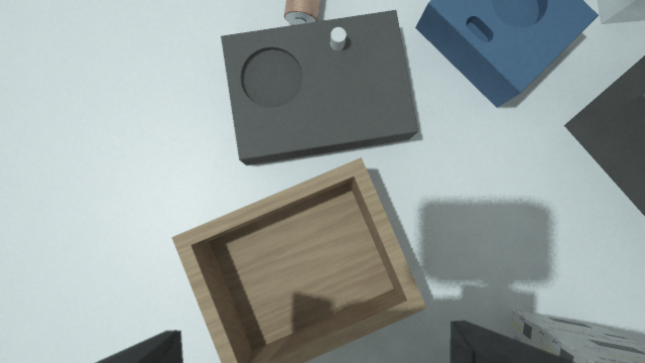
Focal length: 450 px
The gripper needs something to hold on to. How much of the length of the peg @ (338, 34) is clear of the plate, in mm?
13

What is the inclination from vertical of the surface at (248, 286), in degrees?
90

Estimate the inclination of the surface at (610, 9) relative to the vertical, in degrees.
0

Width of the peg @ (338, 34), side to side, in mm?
8

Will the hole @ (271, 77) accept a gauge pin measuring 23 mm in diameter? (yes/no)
Yes

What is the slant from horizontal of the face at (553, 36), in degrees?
0

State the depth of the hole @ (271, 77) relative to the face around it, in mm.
5

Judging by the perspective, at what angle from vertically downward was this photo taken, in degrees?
5

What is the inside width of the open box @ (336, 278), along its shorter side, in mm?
69

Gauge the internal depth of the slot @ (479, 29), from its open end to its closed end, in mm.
8

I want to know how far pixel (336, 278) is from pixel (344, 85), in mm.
114

